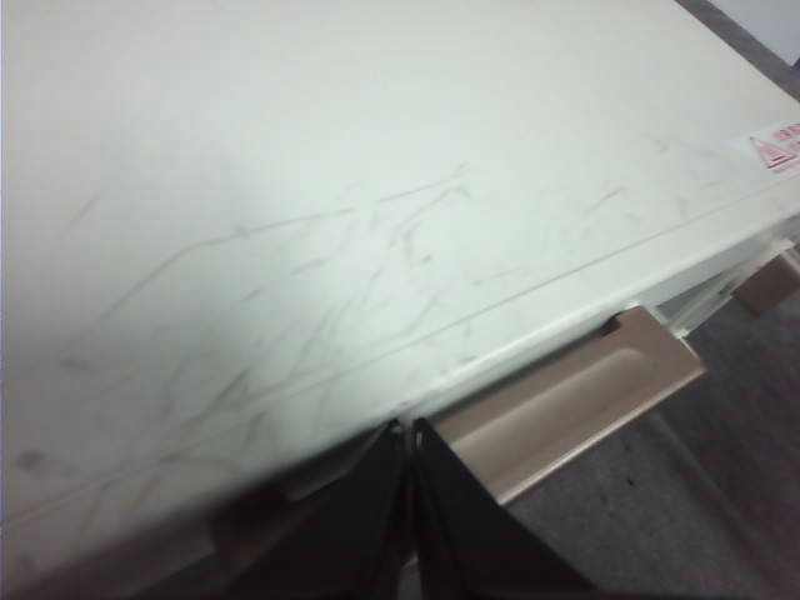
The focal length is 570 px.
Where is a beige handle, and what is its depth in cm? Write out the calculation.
Pixel: (515, 434)
Edge pixels: (548, 365), (598, 440)
Size in pixels = sqrt((598 - 548)^2 + (440 - 365)^2) = 90 px
Actual size ≈ 2.3 cm
Depth = focal length * actual size / size in pixels = 570 * 2.3 / 90 = 14.6 cm
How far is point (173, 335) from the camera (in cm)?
12.1
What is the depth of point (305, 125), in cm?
16.7
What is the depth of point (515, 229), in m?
0.162
